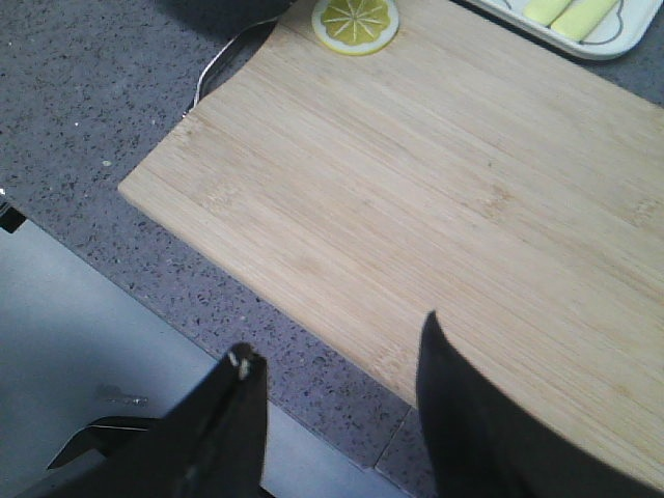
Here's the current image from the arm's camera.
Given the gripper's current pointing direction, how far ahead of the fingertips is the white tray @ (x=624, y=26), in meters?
0.294 m
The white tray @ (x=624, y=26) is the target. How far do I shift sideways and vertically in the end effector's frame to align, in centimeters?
20.2 cm to the right / 8.3 cm up
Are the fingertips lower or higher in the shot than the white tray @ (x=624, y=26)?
lower
